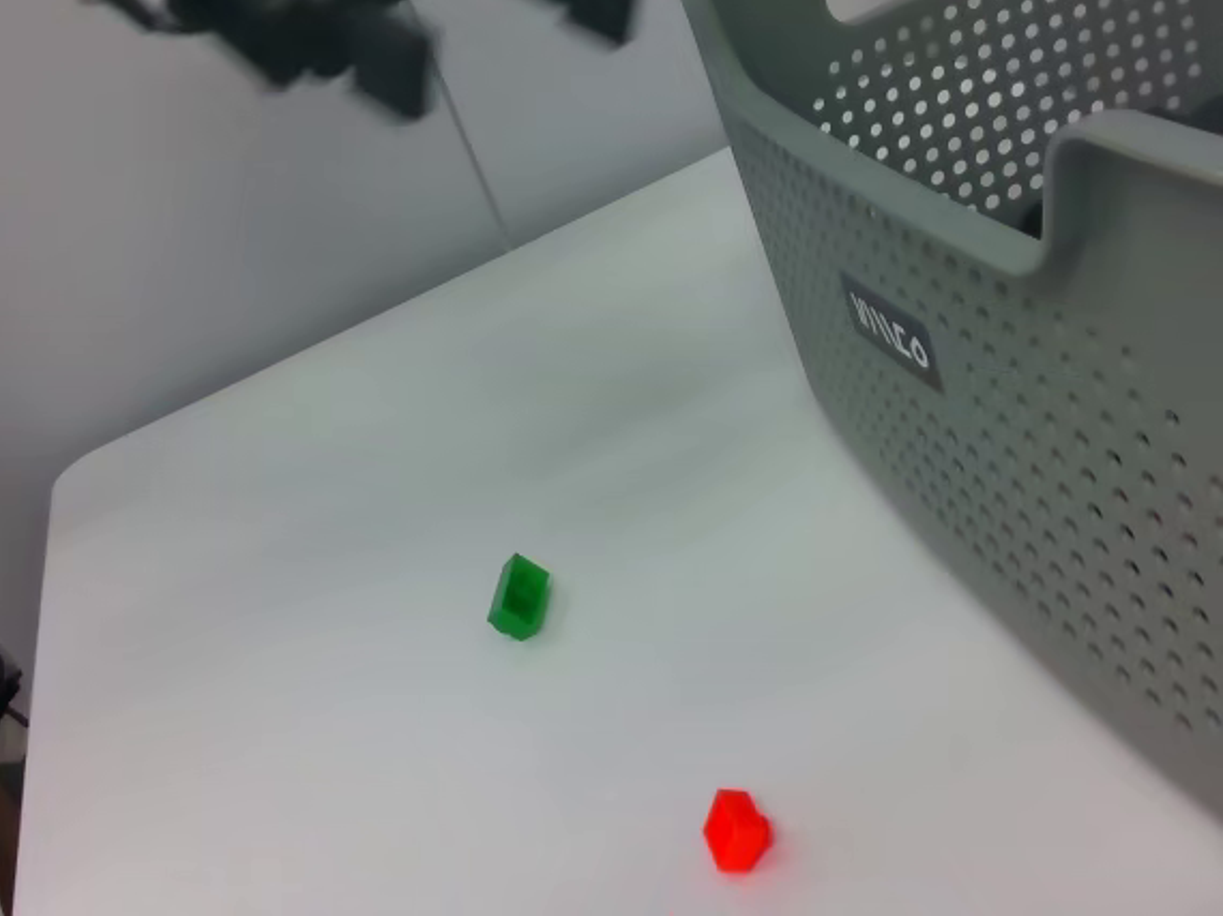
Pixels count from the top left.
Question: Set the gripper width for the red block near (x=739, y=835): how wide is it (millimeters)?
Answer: 17 mm

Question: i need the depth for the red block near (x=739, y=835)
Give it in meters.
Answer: 0.359 m

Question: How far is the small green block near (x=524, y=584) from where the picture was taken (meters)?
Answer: 0.499 m

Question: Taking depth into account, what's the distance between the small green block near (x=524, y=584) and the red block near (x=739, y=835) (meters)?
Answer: 0.161 m

